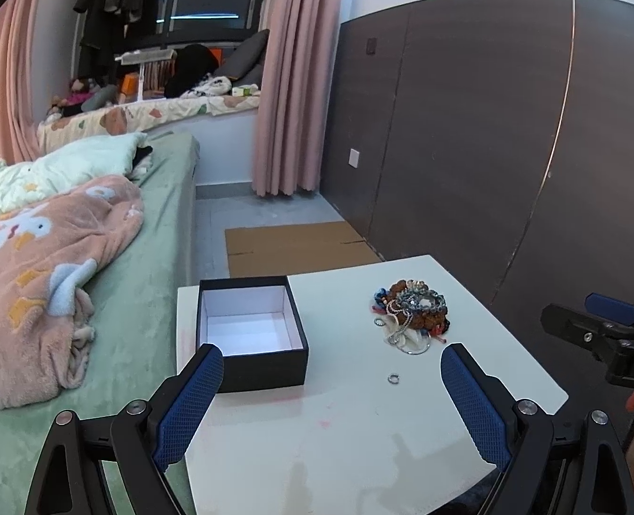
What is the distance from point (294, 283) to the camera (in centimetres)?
42.0

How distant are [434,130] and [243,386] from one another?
97.8cm

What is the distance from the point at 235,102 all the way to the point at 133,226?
1.29 meters

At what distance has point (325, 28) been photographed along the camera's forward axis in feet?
4.13

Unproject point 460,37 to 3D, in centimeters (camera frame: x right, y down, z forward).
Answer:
(46.0, -73.0, 66.5)

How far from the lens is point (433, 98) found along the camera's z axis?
865 mm

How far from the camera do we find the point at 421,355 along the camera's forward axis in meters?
0.32

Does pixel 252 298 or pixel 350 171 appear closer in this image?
pixel 252 298

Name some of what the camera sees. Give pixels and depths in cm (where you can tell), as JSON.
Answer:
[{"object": "white table", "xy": [328, 446], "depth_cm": 22.3}, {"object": "black box", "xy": [253, 338], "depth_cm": 32.4}, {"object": "pink blanket", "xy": [36, 276]}, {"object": "bed", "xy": [130, 276], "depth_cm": 39.2}]

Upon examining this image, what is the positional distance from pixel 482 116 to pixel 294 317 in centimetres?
80.4

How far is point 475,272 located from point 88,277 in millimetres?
953

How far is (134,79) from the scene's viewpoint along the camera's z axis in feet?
4.04

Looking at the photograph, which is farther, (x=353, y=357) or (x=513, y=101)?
(x=513, y=101)

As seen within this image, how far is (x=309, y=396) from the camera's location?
26.9 cm

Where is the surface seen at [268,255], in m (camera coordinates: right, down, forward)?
(-0.211, -0.010, 1.266)

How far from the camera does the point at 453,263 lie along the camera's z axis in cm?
89.6

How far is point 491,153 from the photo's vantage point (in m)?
0.69

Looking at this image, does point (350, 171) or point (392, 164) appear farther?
point (350, 171)
